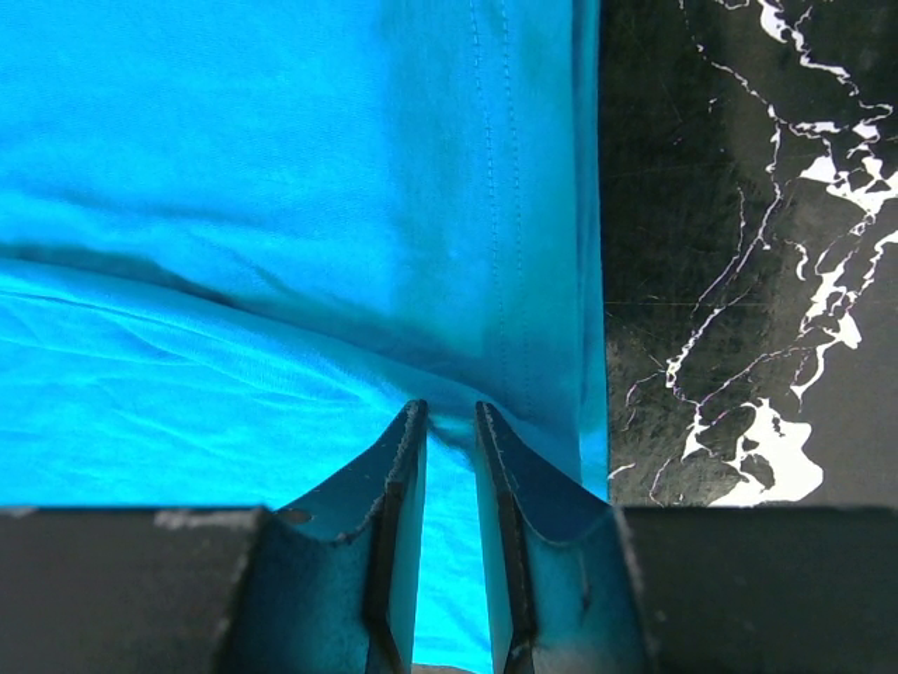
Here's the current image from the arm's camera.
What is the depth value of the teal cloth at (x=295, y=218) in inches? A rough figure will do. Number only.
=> 6
